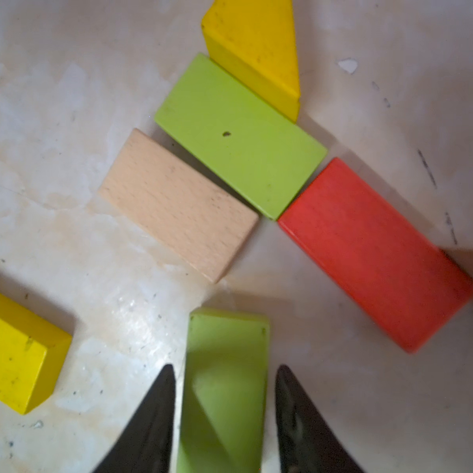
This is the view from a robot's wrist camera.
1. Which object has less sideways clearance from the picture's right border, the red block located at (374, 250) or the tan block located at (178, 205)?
the red block
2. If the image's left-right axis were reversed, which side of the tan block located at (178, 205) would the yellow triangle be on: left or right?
left
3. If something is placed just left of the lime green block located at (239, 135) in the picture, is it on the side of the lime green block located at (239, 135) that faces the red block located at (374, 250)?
no
